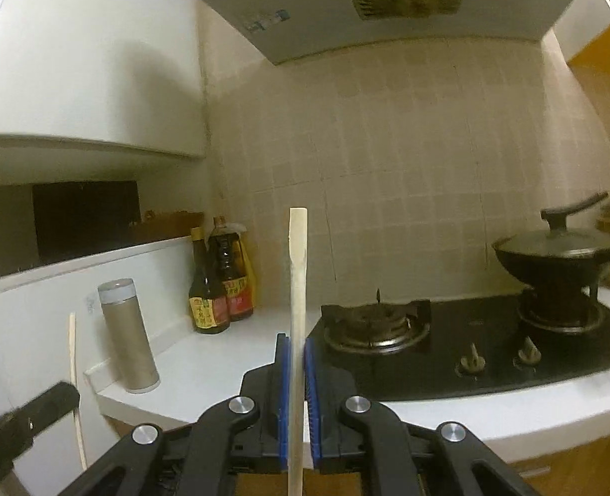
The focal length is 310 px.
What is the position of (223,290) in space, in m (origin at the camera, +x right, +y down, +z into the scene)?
(-0.211, 0.109, 0.770)

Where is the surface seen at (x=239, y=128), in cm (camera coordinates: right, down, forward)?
(-20.7, -38.8, 92.5)

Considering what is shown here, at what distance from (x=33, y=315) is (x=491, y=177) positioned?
1.100m

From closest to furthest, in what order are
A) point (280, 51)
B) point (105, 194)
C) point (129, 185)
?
point (280, 51)
point (105, 194)
point (129, 185)

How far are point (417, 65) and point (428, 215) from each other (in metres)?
0.449

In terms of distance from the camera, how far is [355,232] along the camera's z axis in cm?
87.0

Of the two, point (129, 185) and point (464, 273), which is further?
point (129, 185)

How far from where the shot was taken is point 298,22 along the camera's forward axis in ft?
2.150

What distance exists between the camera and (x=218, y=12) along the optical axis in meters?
0.541

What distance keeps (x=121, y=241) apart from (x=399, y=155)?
0.954 m

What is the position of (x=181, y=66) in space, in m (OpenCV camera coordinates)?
(-0.391, -0.596, 0.817)

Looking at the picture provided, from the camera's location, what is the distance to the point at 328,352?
0.550 metres

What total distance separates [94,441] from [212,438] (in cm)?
61.7

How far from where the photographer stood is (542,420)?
0.799 ft

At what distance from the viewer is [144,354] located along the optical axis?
18.40 inches

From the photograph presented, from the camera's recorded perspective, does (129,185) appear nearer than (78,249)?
No

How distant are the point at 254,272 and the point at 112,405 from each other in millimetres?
608

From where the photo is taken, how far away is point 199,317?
73.8cm

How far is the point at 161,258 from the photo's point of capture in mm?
711

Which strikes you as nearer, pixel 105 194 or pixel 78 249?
pixel 78 249

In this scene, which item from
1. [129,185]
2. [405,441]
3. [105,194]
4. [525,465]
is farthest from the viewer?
[129,185]

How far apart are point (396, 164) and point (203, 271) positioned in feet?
1.953

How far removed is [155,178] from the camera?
1016 mm
